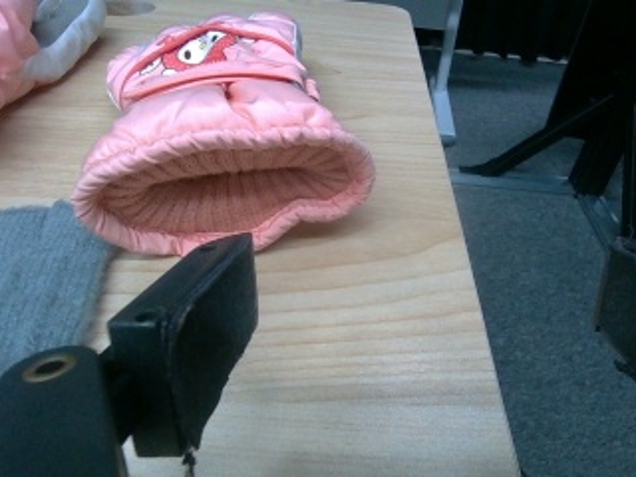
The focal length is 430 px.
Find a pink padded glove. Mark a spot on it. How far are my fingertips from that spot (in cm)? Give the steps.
Where the fingertips would meet: pixel (416, 271), depth ~ 11.2 cm
Pink padded glove: pixel (227, 158), depth ~ 14.2 cm
Ahead = object depth - fingertip depth = 14.2 - 11.2 = 3.0 cm
Right of the fingertips ~ -6.0 cm
Down from the fingertips ~ -3.5 cm
Straight-line distance = sqrt(ahead**2 + right**2 + down**2) = sqrt(3.0**2 + (-6.0)**2 + (-3.5)**2) = 7.6 cm
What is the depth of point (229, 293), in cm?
8.2
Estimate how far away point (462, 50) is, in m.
2.045
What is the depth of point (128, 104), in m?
0.170
